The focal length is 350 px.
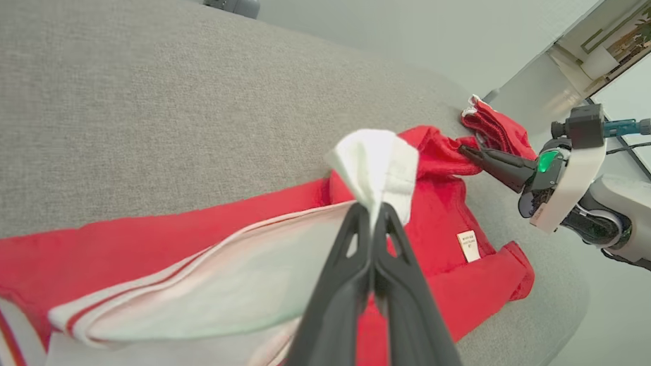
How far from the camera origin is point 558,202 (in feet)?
1.027

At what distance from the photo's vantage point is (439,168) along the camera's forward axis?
369mm

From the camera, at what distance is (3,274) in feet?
0.548

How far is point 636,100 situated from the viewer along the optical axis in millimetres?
3178

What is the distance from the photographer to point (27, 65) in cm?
23.4

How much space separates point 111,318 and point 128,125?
0.128m

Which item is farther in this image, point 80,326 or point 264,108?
point 264,108

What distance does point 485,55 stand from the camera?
102.3 centimetres

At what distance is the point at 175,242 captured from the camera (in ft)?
0.699

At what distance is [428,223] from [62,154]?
291 mm

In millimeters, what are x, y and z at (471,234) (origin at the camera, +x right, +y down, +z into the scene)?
(160, 56, 361)

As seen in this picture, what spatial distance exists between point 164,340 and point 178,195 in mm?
90

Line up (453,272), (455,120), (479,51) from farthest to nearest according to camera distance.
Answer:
(479,51)
(455,120)
(453,272)

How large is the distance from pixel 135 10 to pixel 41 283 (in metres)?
0.252

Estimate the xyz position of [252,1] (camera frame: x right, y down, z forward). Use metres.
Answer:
(-0.141, -0.357, 0.694)

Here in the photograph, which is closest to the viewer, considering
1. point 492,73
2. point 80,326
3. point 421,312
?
point 421,312

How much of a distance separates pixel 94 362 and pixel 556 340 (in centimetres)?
48.2

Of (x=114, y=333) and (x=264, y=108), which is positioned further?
(x=264, y=108)

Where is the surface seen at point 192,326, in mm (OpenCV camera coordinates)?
(-72, 79, 192)

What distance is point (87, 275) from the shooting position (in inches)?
7.18

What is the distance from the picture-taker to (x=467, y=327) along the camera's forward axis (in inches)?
11.87

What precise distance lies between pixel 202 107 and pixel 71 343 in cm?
18.2

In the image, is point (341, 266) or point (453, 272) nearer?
point (341, 266)
